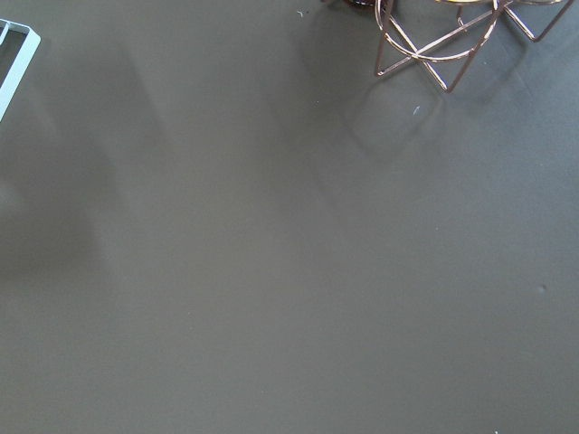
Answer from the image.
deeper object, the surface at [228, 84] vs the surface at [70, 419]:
the surface at [228, 84]
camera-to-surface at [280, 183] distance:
342mm
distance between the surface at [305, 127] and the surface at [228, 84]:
79mm
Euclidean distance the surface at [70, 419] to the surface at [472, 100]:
402mm
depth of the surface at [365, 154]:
343mm
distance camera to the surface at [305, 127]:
352mm
